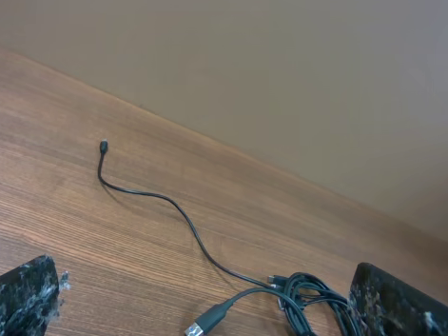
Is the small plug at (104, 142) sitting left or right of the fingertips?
left
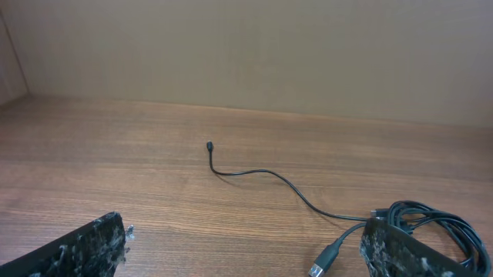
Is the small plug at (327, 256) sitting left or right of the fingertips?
right
